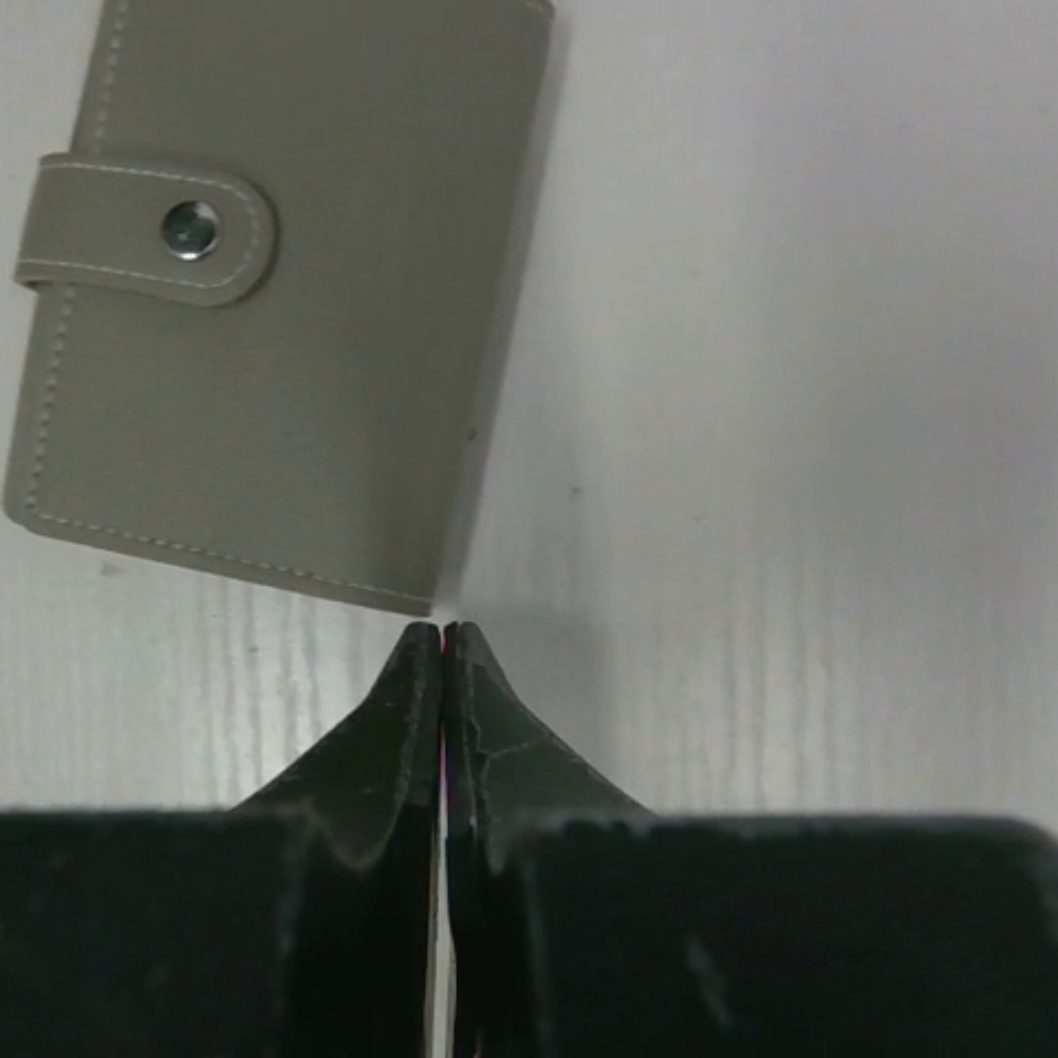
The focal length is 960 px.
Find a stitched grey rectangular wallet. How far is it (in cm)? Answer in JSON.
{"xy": [265, 241], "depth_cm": 15.1}
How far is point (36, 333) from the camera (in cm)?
16.1
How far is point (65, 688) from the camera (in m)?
0.17
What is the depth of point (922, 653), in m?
0.16
